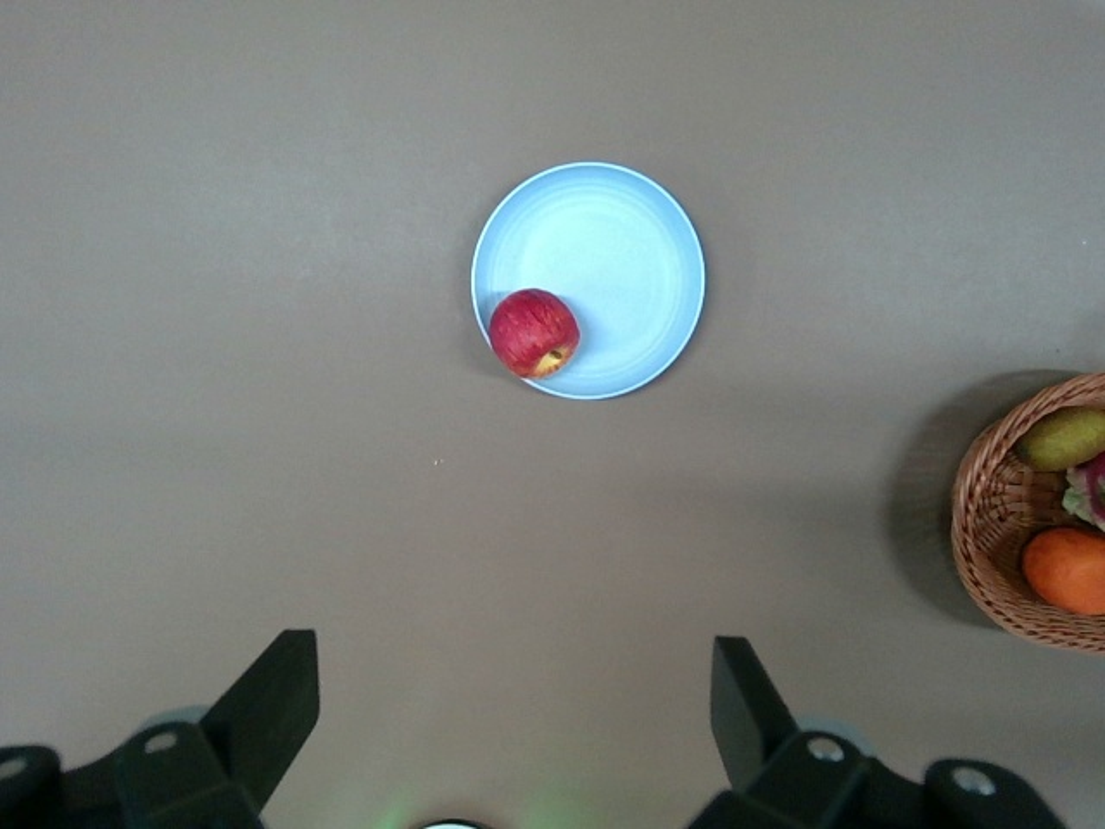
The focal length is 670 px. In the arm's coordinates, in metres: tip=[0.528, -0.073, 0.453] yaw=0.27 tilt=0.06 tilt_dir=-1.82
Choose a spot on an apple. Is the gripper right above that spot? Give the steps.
Apple: pixel (534, 335)
Spot straight below the gripper: (562, 418)
Offset right in the image ≈ -0.019 m
Offset up in the image ≈ 0.077 m
Image right, in the arm's axes = (cos(yaw), sin(yaw)) = (cos(0.27), sin(0.27)) = (0.964, 0.267)
Image up, in the arm's axes = (-sin(yaw), cos(yaw)) = (-0.267, 0.964)
Move = offset right × image right + offset up × image up = -0.019 × (0.964, 0.267) + 0.077 × (-0.267, 0.964) = (-0.039, 0.069) m
Goal = tip + move = (0.528, -0.073) + (-0.039, 0.069) = (0.489, -0.004) m
Distance to move = √((-0.039)² + 0.069²) = 0.079 m
Lined up (within 0.02 m)? 0.079 ≥ 0.02, so no
